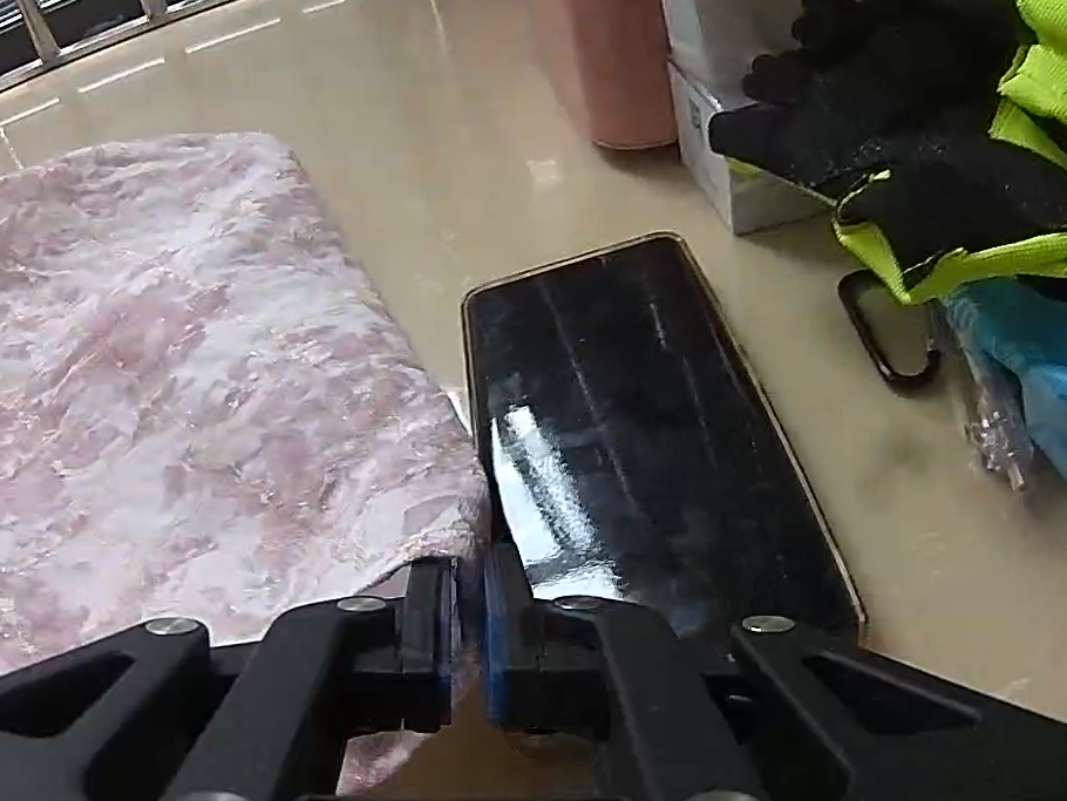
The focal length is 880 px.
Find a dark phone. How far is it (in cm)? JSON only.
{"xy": [643, 470], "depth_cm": 19.8}
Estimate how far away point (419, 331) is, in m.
0.273
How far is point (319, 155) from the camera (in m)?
0.410
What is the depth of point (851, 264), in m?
0.245
